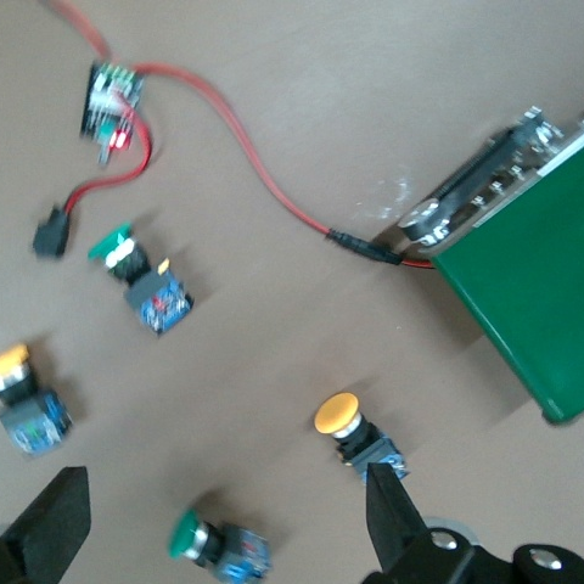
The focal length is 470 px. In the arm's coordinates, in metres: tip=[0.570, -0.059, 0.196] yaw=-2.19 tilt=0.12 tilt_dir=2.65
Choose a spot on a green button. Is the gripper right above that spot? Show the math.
Green button: pixel (214, 543)
Going straight down, the gripper lands at: (242, 321)
Offset right in the picture ≈ -0.027 m
Offset up in the picture ≈ -0.174 m
Picture right, in the arm's axes = (cos(yaw), sin(yaw)) = (cos(-2.19), sin(-2.19)) = (-0.580, -0.814)
Picture up, in the arm's axes = (-sin(yaw), cos(yaw)) = (0.814, -0.580)
Move = offset right × picture right + offset up × picture up = -0.027 × (-0.580, -0.814) + (-0.174) × (0.814, -0.580) = (-0.126, 0.123) m
New position = tip + move = (0.570, -0.059) + (-0.126, 0.123) = (0.444, 0.064) m
Distance to move = √((-0.126)² + 0.123²) = 0.176 m
Lined up (within 0.02 m)? 0.176 ≥ 0.02, so no
